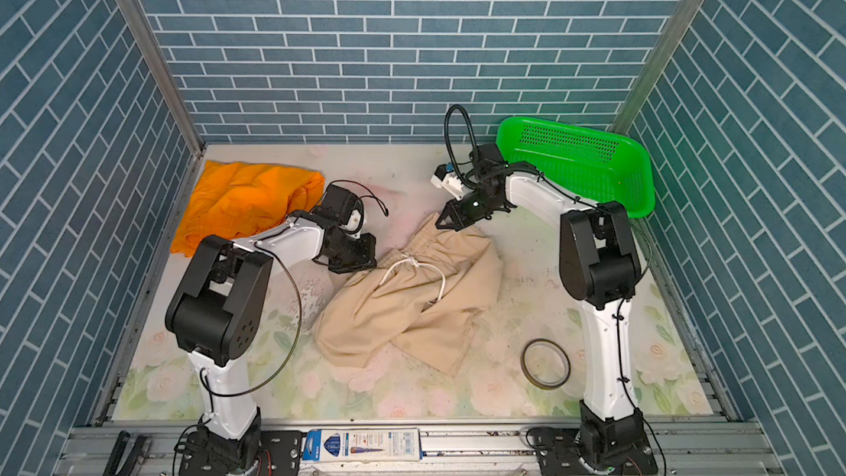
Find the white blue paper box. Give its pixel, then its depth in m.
(405, 444), 0.752 m
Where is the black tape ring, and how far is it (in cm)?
(526, 375), 83.7 cm
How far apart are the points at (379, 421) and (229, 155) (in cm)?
81.1
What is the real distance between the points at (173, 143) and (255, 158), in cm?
21.7
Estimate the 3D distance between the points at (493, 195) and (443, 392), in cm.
38.9
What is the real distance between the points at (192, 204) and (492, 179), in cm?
72.7
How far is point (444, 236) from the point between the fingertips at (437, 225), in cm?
3.2
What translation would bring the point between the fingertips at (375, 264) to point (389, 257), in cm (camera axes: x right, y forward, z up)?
3.2, -0.1, 1.5
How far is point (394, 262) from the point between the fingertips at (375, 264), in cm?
5.2
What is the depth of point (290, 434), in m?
0.77
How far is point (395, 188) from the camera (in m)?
1.15
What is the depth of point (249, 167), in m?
1.15
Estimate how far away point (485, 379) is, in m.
0.84
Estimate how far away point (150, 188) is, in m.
1.05
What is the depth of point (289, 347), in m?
0.88
